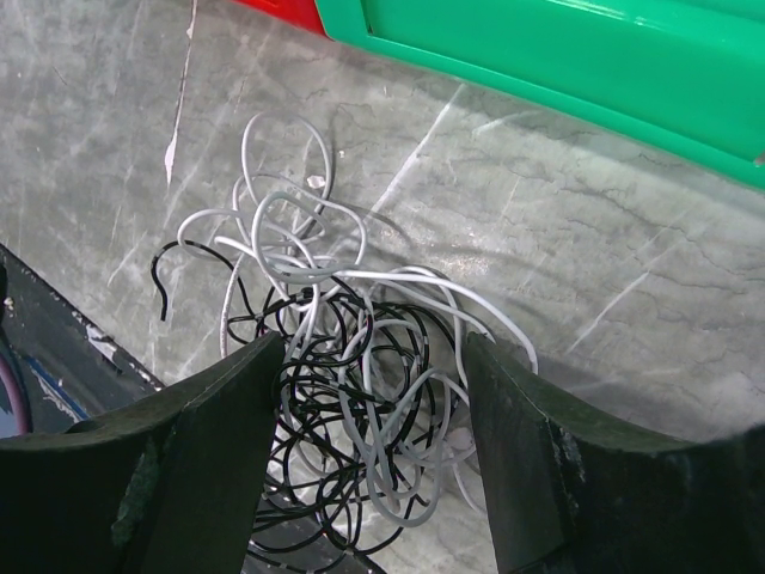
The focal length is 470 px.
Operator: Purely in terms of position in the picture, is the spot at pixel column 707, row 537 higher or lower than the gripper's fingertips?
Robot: lower
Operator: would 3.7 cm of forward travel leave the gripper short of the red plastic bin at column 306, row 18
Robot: yes
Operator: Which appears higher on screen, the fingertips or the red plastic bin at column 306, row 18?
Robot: the red plastic bin at column 306, row 18
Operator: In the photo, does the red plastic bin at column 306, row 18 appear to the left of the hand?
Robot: yes
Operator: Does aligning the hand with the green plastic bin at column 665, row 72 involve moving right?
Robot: yes
